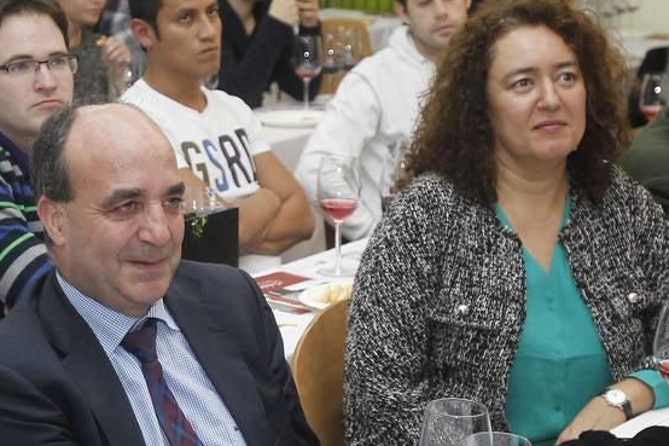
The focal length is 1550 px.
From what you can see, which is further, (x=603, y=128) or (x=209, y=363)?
(x=603, y=128)

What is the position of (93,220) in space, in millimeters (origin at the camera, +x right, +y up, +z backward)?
(-353, 4, -2260)

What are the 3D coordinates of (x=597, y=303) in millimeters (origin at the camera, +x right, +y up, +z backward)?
(481, -150, -2905)

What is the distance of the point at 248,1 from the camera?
6364 mm

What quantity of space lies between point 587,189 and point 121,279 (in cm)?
109

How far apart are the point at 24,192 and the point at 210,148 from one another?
47.8 inches

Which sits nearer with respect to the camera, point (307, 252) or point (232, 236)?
point (232, 236)

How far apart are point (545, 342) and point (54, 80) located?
1.20 m

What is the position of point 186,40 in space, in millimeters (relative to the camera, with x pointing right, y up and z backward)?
(-412, 507, -4326)

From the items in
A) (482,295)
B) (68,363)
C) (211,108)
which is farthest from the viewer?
(211,108)

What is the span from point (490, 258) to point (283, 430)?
59 cm

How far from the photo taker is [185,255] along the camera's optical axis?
297cm

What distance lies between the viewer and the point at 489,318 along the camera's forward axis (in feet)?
9.20

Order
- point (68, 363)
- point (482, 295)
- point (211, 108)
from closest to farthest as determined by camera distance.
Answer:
1. point (68, 363)
2. point (482, 295)
3. point (211, 108)

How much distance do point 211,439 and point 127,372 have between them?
17 cm

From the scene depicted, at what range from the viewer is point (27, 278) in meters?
2.95

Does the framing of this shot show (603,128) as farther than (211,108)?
No

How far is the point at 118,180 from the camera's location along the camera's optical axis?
2.27 meters

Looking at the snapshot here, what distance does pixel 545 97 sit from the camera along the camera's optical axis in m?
2.87

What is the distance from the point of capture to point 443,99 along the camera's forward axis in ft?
9.70

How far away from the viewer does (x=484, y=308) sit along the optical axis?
2.80 m

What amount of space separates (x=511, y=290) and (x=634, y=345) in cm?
29

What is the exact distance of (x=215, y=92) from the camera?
4.55m
